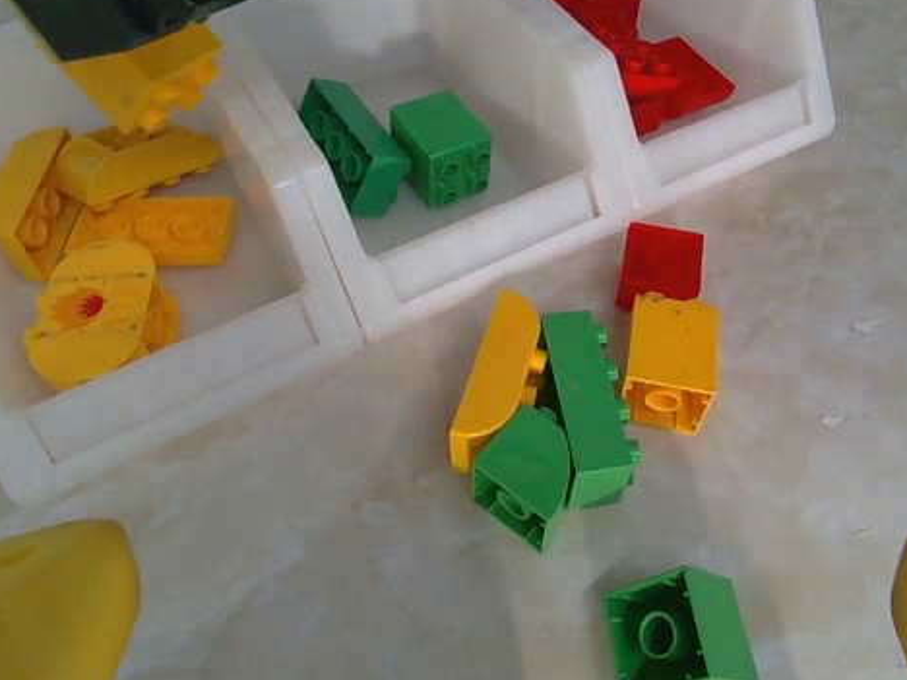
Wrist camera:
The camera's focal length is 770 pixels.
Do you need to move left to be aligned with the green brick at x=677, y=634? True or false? false
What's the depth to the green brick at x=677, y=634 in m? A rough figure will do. 0.22 metres
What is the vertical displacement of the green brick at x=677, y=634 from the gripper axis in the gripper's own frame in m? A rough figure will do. down: 0.12 metres
